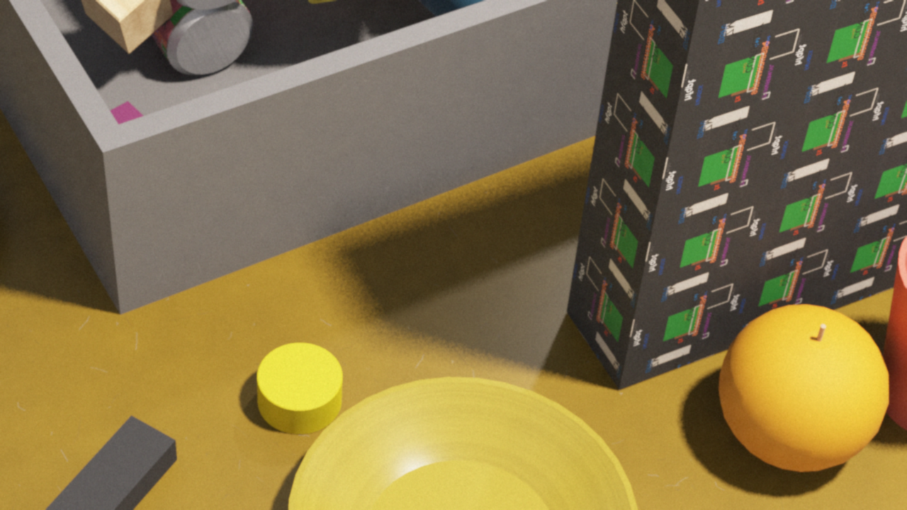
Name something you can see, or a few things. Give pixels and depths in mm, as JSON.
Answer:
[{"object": "cylinder", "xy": [299, 388], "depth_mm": 954}]

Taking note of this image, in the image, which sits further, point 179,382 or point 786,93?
point 179,382

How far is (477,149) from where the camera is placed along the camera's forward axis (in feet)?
3.482

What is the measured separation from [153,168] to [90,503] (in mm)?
162

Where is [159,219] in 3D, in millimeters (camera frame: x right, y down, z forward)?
(-146, -17, 967)

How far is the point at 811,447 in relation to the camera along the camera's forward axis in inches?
36.21

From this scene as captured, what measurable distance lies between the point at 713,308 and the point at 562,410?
9.5cm

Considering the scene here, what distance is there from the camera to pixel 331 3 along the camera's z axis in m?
1.166

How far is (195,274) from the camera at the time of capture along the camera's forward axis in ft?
3.319

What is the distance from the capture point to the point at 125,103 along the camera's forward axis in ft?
3.492

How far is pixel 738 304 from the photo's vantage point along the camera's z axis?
0.984m

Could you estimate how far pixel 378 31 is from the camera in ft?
3.778

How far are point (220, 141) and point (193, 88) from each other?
170 mm

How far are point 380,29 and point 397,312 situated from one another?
0.214 metres

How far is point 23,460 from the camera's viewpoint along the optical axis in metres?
0.941

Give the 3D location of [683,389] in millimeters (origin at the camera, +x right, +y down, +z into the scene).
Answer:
(117, 68, 994)

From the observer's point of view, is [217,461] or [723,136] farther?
[217,461]

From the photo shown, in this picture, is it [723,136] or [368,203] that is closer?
[723,136]
